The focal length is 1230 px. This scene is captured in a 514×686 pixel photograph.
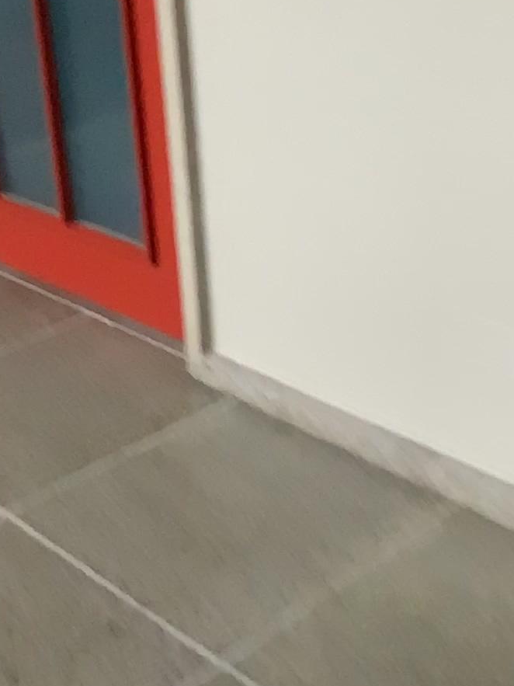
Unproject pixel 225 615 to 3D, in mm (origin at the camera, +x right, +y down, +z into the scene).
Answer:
(-54, 486, 2288)

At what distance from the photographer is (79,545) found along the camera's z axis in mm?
2508

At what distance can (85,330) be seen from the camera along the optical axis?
11.1 ft

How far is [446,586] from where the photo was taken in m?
2.32

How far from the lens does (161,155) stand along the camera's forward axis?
9.71ft

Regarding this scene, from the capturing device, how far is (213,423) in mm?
2905

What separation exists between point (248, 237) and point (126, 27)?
59cm

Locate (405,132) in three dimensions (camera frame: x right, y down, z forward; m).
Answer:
(0.29, -0.41, 2.35)

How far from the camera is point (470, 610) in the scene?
7.39ft

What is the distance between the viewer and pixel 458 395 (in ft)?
8.18

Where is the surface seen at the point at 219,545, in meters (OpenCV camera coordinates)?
(-0.07, 0.39, 2.48)

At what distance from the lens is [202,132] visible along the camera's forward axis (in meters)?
2.82

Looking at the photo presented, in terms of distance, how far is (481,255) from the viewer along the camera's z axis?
232 centimetres
